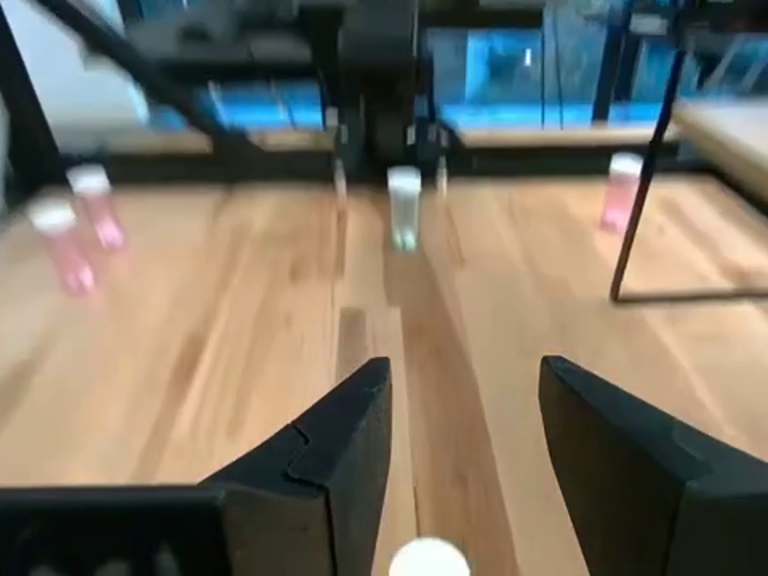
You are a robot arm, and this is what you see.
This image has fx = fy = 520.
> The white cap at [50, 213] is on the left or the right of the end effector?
Left.
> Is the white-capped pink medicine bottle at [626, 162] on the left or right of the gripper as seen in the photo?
Right.
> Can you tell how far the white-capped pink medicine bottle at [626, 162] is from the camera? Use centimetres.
46.3 cm.
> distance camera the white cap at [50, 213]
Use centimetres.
36.2 cm.
